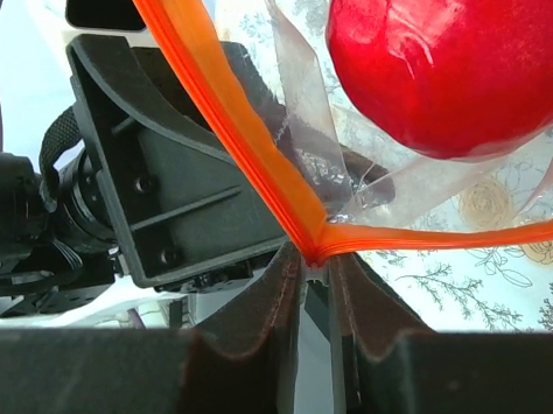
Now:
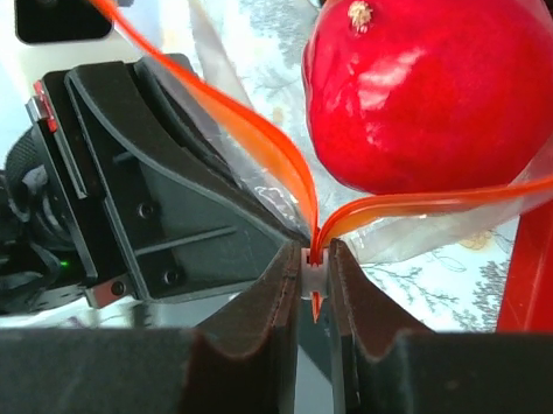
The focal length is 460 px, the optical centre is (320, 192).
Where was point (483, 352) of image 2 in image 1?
on the gripper
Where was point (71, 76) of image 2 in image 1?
moved
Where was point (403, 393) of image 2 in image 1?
on the gripper
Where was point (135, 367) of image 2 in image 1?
on the gripper
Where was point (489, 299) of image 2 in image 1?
out of view
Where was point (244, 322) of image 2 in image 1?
on the gripper
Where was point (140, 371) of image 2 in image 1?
on the gripper
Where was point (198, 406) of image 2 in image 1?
on the gripper
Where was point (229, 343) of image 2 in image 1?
on the gripper
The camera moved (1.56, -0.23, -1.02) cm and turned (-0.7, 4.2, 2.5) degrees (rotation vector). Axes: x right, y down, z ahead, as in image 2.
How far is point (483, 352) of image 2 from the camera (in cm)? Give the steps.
In image 1: it moves with the camera, so can't triangulate
Depth by eye ≈ 3.3 cm
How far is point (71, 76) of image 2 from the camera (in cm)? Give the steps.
In image 1: it moved, so can't triangulate
Depth by eye ≈ 17.3 cm
